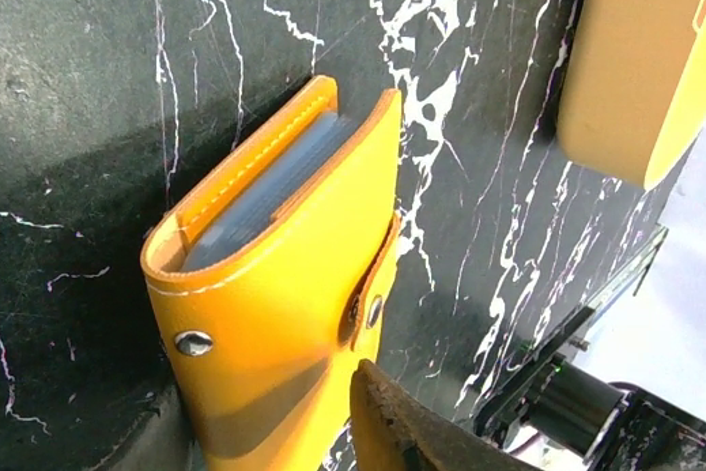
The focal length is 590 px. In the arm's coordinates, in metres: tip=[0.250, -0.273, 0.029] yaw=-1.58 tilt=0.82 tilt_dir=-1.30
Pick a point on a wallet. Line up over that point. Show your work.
Wallet: at (271, 249)
Where the gripper would land: (269, 362)
Offset right in the picture ≈ -0.014 m
Offset up in the picture ≈ 0.049 m
Picture right, in the arm's axes = (cos(yaw), sin(yaw)) = (cos(-1.58), sin(-1.58)) = (-0.009, -1.000)
Picture up, in the arm's axes = (-sin(yaw), cos(yaw)) = (1.000, -0.009)
Move = offset right × picture right + offset up × picture up = -0.014 × (-0.009, -1.000) + 0.049 × (1.000, -0.009) = (0.049, 0.014) m
New position = tip + move = (0.250, -0.273) + (0.049, 0.014) = (0.299, -0.259) m
Length of the move = √(0.049² + 0.014²) = 0.051 m
Lined up already (within 0.02 m)? 0.051 ≥ 0.02, so no
